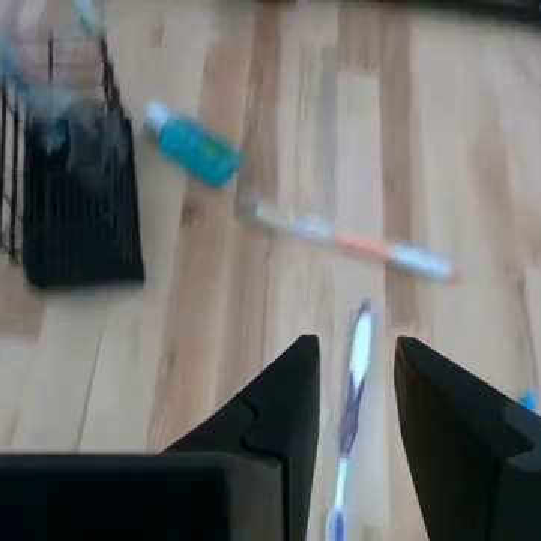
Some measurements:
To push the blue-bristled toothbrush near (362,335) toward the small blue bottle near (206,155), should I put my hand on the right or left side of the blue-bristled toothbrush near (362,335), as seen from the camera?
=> Right
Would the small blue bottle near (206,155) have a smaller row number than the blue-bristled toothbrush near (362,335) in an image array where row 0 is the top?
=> Yes
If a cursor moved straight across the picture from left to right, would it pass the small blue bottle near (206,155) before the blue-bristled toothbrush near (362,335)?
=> Yes
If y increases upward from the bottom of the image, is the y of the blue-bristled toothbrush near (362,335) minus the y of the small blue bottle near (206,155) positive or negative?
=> Negative
